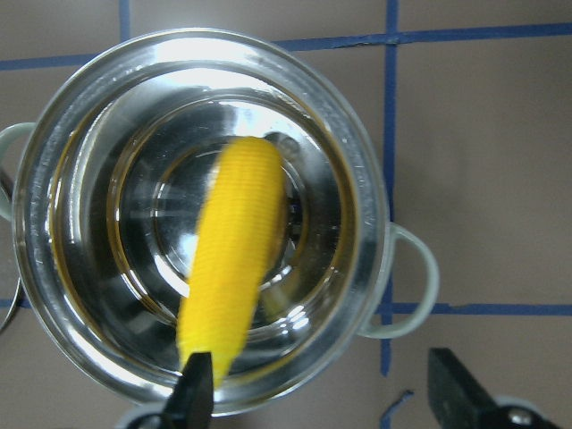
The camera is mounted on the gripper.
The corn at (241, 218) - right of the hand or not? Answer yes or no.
no
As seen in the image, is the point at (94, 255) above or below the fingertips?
above
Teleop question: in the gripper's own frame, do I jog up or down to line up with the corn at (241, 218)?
up
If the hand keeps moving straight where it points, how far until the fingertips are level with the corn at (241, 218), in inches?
3.7in
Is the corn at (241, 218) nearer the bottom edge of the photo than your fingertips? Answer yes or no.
no
